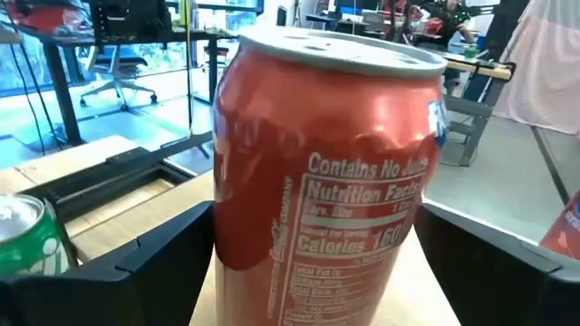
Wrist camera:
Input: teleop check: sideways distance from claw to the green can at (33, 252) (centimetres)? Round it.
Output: From here, 18 cm left.
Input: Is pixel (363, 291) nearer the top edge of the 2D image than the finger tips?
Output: No.
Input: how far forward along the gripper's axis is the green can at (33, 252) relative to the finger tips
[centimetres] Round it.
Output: About 6 cm along the axis.
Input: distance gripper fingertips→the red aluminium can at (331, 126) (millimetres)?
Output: About 54 mm straight-line.
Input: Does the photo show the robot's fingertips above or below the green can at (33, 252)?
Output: The robot's fingertips appear above the green can at (33, 252) in the photo.
